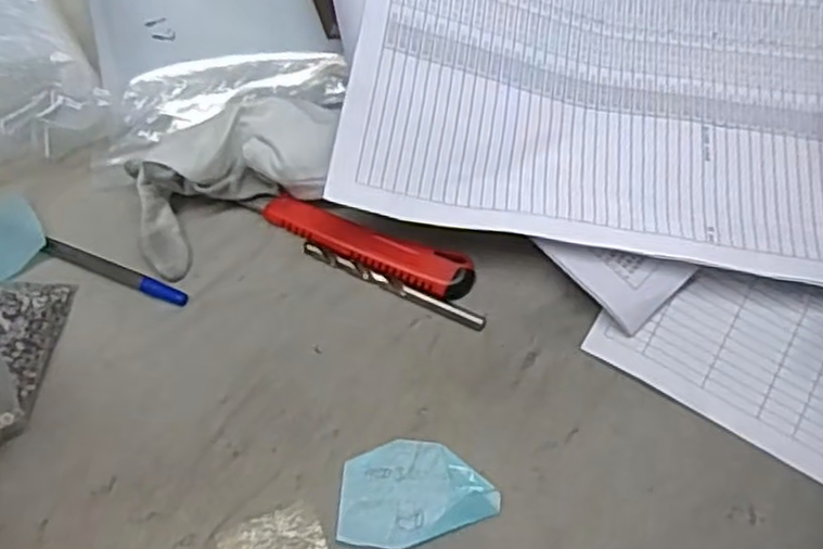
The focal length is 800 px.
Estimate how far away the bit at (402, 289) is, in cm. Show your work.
Opposite edges: (304, 249), (485, 326)
True span across the view ≈ 10.0 cm
Span in the image = √((485 - 304)² + (326 - 249)²) = 197 px
Depth = focal length × true span / span in the image = 800 × 10.0 / 197 = 40.6 cm
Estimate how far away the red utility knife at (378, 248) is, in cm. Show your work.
Opposite edges: (261, 212), (473, 286)
True span across the view ≈ 11.7 cm
Span in the image = √((473 - 261)² + (286 - 212)²) = 225 px
Depth = focal length × true span / span in the image = 800 × 11.7 / 225 = 41.6 cm
